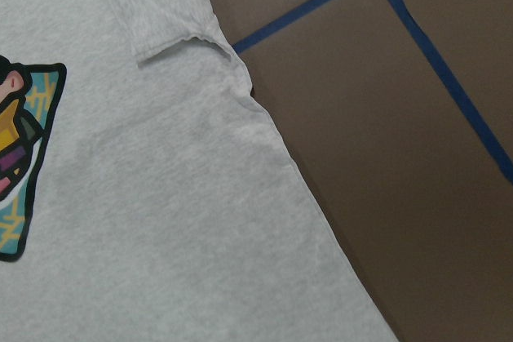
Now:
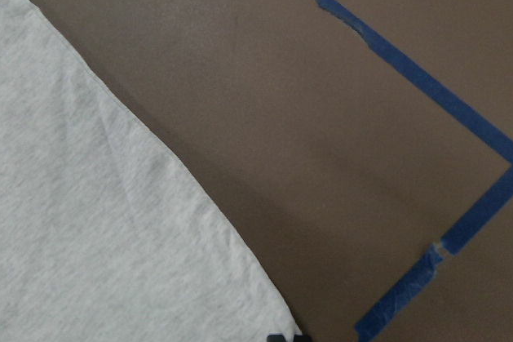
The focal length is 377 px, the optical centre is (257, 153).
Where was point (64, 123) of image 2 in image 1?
[306, 282]
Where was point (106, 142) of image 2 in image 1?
[342, 314]
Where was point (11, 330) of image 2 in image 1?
out of view
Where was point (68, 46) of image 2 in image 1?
[320, 211]
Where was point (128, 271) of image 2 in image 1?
out of view
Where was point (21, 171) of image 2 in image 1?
[263, 310]
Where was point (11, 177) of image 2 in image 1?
[253, 311]
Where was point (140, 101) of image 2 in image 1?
[377, 289]
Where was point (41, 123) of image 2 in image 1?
[286, 274]
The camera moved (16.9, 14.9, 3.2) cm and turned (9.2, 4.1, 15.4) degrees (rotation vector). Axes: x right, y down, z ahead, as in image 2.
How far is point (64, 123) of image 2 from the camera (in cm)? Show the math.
Match in image 1: (306, 282)
Lens distortion: small
Corrected for the turn = (306, 282) rotated by (-9.2, -4.1, -15.4) degrees = (324, 336)
Shift in x = 324 - 64 = 260 px
Pixels from centre = 324 - 257 = 67 px
Depth = (focal length × move right - pixels from centre × move ahead) / shift = (377 × 16.9 - 67 × 3.2) / 260 = (6371.3 - 214.4) / 260 = 6156.9 / 260 = 23.7 cm
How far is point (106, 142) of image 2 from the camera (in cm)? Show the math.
Match in image 1: (342, 314)
Lens distortion: small
Corrected for the turn = (342, 314) rotated by (-9.2, -4.1, -15.4) degrees = (370, 359)
Shift in x = 370 - 106 = 264 px
Pixels from centre = 370 - 257 = 113 px
Depth = (focal length × move right - pixels from centre × move ahead) / shift = (377 × 16.9 - 113 × 3.2) / 264 = (6371.3 - 361.6) / 264 = 6009.7 / 264 = 22.8 cm
